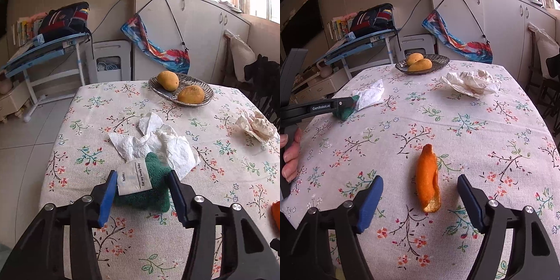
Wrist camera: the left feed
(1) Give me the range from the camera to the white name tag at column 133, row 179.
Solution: About 0.114 m from the camera.
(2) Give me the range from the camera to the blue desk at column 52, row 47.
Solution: About 0.541 m from the camera.
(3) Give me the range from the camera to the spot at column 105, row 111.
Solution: About 0.222 m from the camera.
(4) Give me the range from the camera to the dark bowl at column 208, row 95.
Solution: About 0.254 m from the camera.
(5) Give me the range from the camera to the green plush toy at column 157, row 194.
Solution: About 0.109 m from the camera.
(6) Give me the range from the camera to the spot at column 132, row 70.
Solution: About 1.007 m from the camera.
